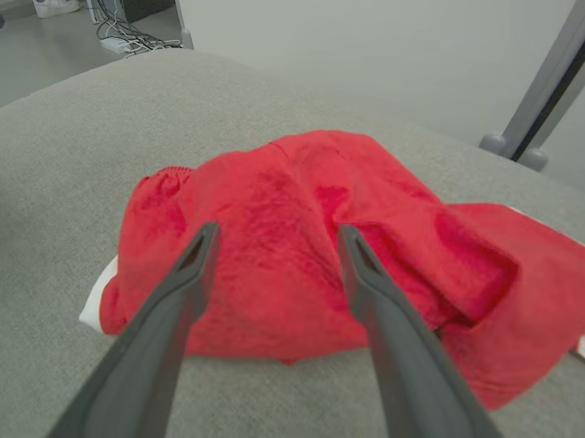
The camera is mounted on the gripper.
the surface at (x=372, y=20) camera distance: 56.8 centimeters
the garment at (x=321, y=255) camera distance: 14.6 centimeters
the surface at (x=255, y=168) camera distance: 15.2 centimeters
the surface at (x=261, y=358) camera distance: 17.3 centimeters
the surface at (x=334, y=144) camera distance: 18.9 centimeters
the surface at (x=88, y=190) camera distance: 26.5 centimeters
